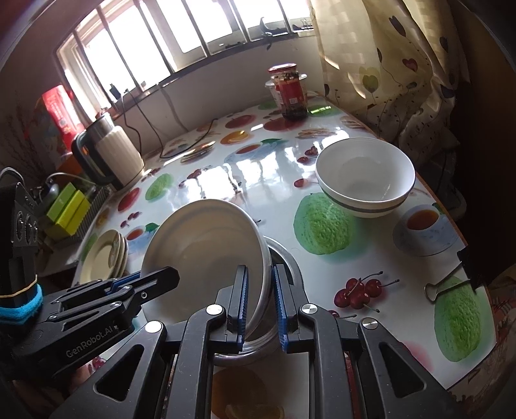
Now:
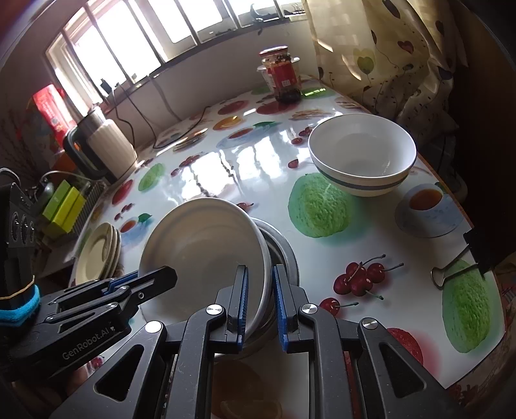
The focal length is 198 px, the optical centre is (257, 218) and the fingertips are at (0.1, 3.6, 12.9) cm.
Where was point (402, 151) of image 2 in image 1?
[402, 176]
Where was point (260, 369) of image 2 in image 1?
[264, 376]
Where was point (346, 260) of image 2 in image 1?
[346, 276]
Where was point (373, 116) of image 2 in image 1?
[376, 140]
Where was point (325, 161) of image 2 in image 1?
[330, 185]
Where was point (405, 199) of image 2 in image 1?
[403, 219]
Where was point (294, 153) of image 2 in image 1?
[300, 172]
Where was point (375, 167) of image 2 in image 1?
[376, 189]
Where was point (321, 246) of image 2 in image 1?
[324, 263]
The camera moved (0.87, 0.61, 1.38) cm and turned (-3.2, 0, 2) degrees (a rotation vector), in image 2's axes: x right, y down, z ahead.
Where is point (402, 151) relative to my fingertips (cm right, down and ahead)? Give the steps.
Same point in image 1: (402, 176)
Lens distortion: too large to triangulate
Depth: about 15.2 cm
Right of the camera: about 14.6 cm
Down from the camera: about -6.7 cm
Offset = (right, down, depth) - fingertips = (14.6, -6.7, 15.2) - (0.1, 3.6, 12.9) = (14.5, -10.3, 2.3) cm
If I closed now, would that point be between the fingertips? no
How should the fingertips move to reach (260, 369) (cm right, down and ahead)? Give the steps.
Same point in image 1: (264, 376)
Lens distortion: too large to triangulate
Depth: about 13.1 cm
Right of the camera: about 0.3 cm
Down from the camera: about 12.7 cm
Offset = (right, down, depth) - fingertips = (0.3, 12.7, 13.1) - (0.1, 3.6, 12.9) = (0.2, 9.1, 0.2) cm
If I closed now, would that point be between the fingertips? no
